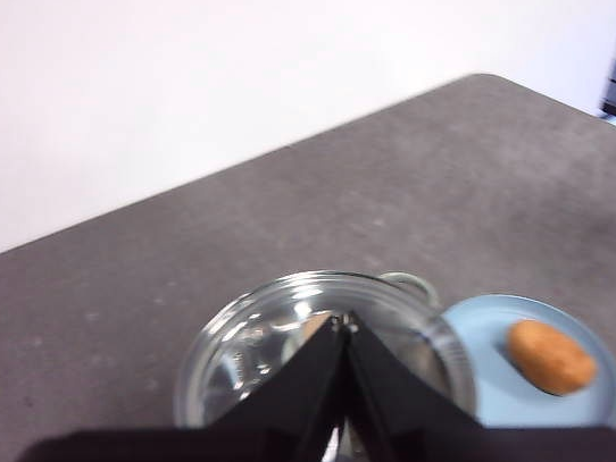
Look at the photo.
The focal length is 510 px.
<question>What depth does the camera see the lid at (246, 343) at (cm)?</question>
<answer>Maybe 46.7cm.</answer>
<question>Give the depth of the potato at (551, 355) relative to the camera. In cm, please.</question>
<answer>That's 53.4cm.</answer>
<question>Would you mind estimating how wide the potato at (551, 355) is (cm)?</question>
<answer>I'd put it at 6.5cm.</answer>
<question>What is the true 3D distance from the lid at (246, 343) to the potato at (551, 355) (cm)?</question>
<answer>My estimate is 31.1cm.</answer>
